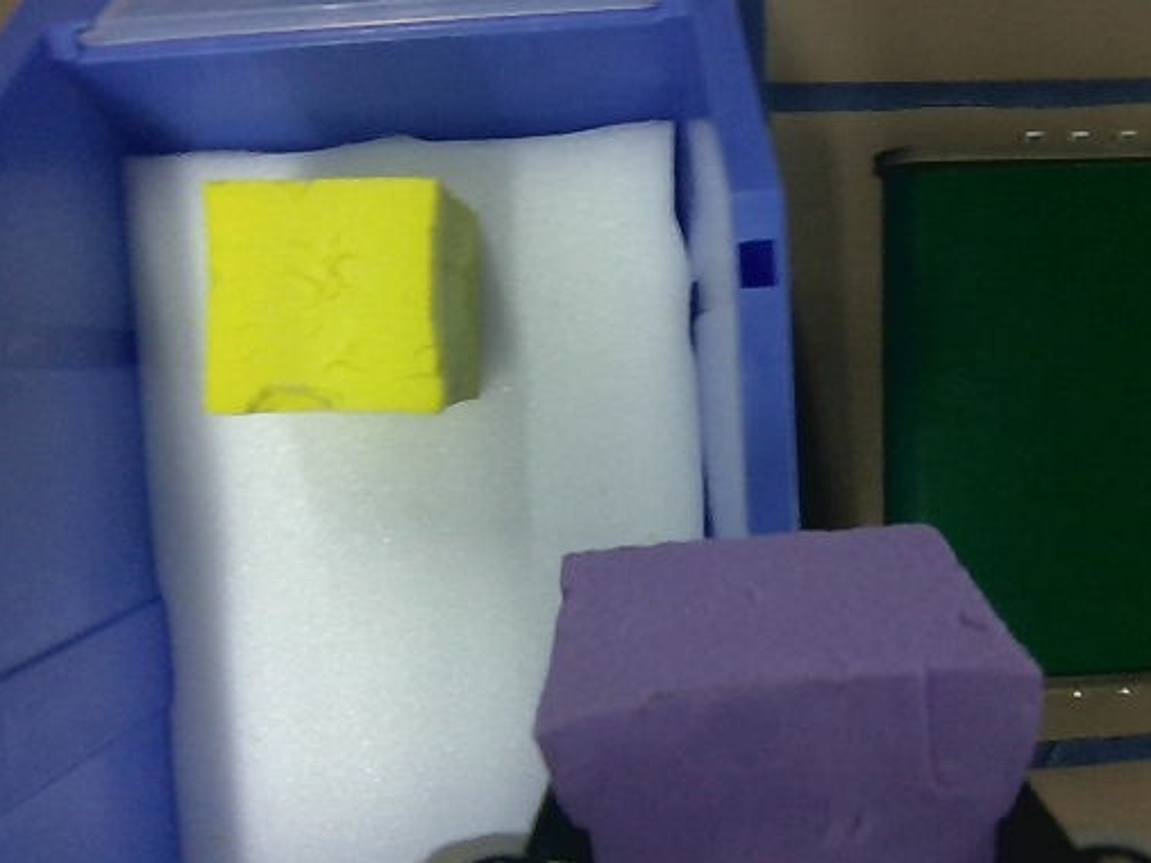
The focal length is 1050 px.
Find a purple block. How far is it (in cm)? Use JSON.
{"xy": [788, 723], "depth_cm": 12.3}
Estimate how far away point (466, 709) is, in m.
0.329
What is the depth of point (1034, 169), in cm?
29.8
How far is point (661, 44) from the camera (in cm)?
30.1
